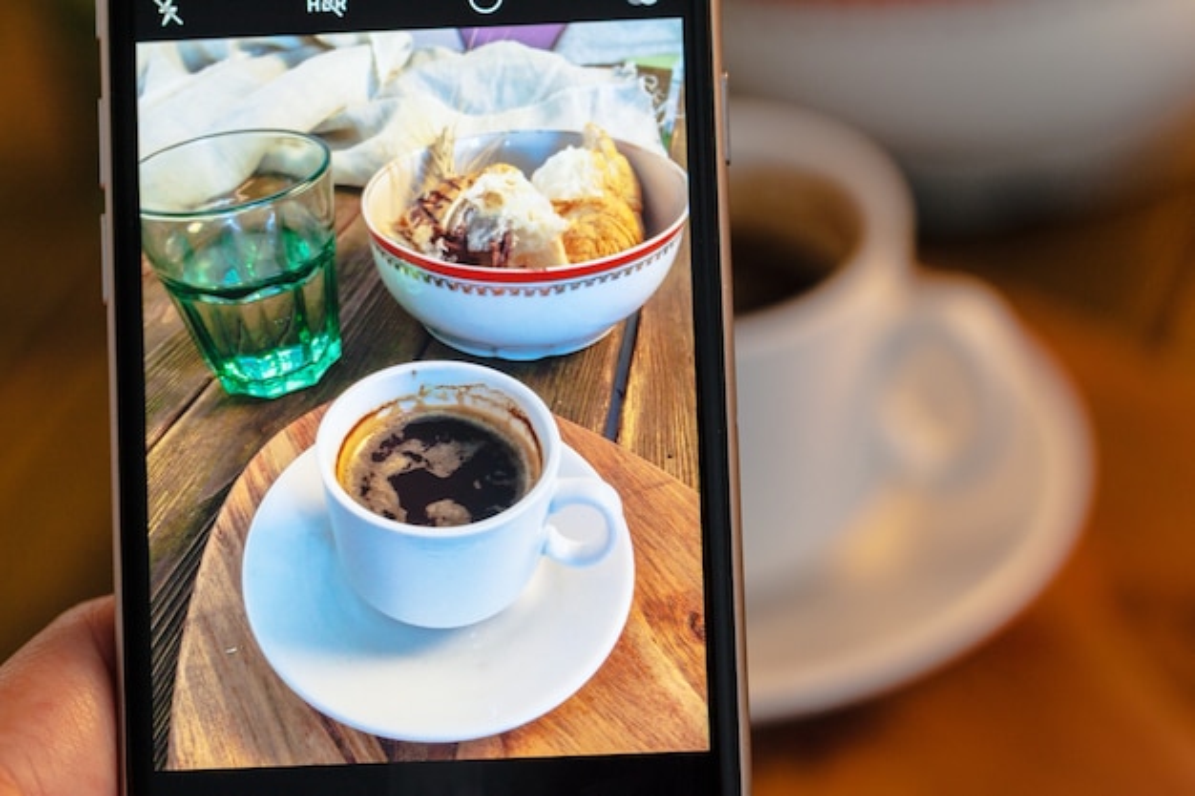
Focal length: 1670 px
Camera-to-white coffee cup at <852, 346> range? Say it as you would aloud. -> twenty-five centimetres
